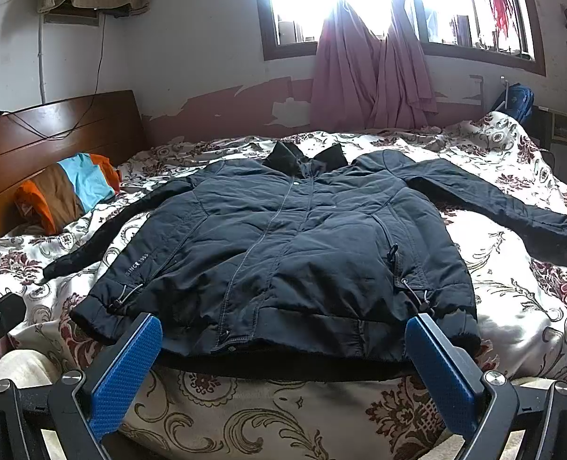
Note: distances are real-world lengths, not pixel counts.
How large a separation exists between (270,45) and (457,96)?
1035 mm

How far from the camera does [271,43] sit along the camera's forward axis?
1301 millimetres

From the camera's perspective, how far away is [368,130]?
1297 millimetres

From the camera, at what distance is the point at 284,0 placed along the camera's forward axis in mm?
1218

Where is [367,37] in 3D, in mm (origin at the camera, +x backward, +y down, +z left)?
(-1180, -970, -424)

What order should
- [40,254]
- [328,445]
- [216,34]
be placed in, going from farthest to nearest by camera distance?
1. [216,34]
2. [40,254]
3. [328,445]

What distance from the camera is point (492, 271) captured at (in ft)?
0.81

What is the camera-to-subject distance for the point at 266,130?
1.51m

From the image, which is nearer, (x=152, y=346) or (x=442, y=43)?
(x=152, y=346)

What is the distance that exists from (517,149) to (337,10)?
1068 millimetres

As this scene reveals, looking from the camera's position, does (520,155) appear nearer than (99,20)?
Yes

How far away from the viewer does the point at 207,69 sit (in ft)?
4.59

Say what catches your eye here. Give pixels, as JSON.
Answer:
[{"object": "floral cover", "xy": [538, 306]}, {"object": "dark navy padded jacket", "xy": [278, 246]}]

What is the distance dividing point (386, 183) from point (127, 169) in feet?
4.06

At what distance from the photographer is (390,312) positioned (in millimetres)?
214

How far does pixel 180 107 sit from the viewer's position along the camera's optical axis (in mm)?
1514

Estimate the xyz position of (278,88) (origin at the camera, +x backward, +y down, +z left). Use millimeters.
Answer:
(-1402, -746, 23)
